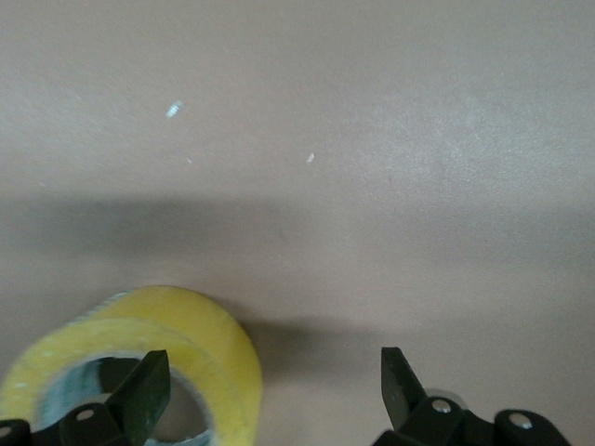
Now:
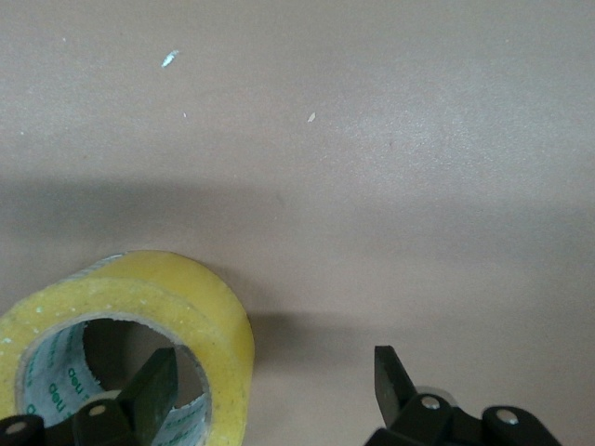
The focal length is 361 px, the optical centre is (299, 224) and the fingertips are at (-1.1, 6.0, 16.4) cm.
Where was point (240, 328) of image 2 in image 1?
[241, 355]
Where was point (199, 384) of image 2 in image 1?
[201, 416]
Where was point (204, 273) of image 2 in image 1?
[205, 304]
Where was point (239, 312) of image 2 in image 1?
[240, 340]
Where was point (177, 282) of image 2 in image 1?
[175, 317]
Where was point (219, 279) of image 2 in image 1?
[221, 308]
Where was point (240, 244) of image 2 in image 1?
[243, 277]
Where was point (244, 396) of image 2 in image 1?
[248, 423]
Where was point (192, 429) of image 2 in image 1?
out of view
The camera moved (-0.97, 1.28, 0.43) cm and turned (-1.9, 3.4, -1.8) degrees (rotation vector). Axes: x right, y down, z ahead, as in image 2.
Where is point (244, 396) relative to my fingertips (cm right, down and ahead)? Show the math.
In image 1: (248, 423)
Lens distortion: small
Without the rotation = (248, 423) rotated by (1.9, -3.4, 1.8) degrees = (221, 408)
Disparity in x = 221 - 244 = -23 px
Pixels from centre = 221 - 299 = -78 px
Depth = (focal length * move right - pixels from centre * move ahead) / disparity = (361 * (-0.97) - (-78) * 0.43) / (-23) = (-350.17 - (-33.54)) / (-23) = -316.63 / (-23) = 13.8 cm
Right of the camera = (x - centre x) * depth / focal length = (244 - 299) * 13.8 / 361 = -2.1 cm
Down from the camera = (y - centre y) * depth / focal length = (396 - 224) * 13.8 / 361 = 6.6 cm
Offset = (right, down, depth) - fingertips = (-2.1, 6.6, 13.8) - (-1.1, 6.0, 16.4) = (-1.0, 0.6, -2.6) cm
Between the fingers? maybe
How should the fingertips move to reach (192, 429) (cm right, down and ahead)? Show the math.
In image 1: out of view, so can't triangulate
Depth by eye: about 16.2 cm
Right of the camera = (x - centre x) * depth / focal length = (192 - 299) * 16.2 / 361 = -4.8 cm
Down from the camera = (y - centre y) * depth / focal length = (429 - 224) * 16.2 / 361 = 9.2 cm
Offset = (right, down, depth) - fingertips = (-4.8, 9.2, 16.2) - (-1.1, 6.0, 16.4) = (-3.7, 3.2, -0.2) cm
Between the fingers? no
